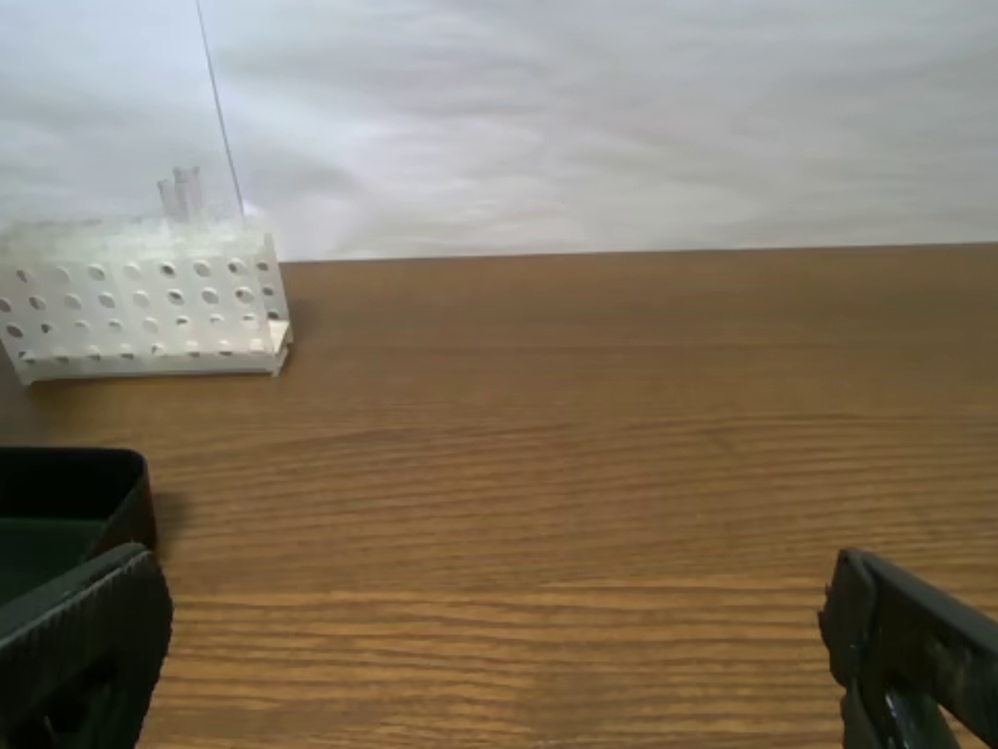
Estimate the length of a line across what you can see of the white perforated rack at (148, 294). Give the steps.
True size ≈ 10.3 cm
Edges: (125, 221), (132, 375)
Apparent size = √((132 − 125)² + (375 − 221)²) = 154 px
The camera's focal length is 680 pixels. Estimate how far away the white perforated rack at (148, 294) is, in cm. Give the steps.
Distance from the camera = focal length × true size ÷ apparent size = 680 × 10.3 ÷ 154 = 45.5 cm
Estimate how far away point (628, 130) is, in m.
0.566
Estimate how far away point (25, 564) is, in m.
0.320
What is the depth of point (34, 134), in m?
0.558
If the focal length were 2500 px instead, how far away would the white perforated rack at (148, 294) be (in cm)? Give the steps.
Distance from the camera = focal length × true size ÷ apparent size = 2500 × 10.3 ÷ 154 = 167.2 cm
